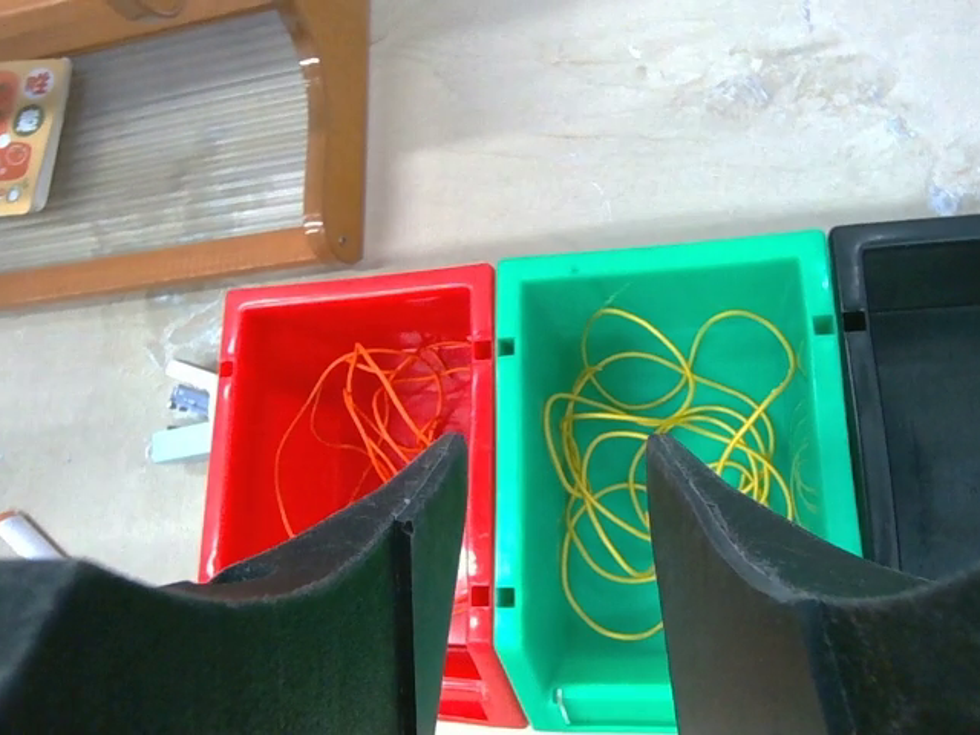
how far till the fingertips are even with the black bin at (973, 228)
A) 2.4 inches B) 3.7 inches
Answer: B
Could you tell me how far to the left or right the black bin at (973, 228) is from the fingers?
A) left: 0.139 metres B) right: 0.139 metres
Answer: B
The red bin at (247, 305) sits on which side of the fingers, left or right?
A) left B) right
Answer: A
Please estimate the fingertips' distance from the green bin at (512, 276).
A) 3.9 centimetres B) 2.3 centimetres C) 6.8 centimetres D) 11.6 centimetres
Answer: D
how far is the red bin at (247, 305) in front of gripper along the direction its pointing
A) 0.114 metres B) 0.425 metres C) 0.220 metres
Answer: A
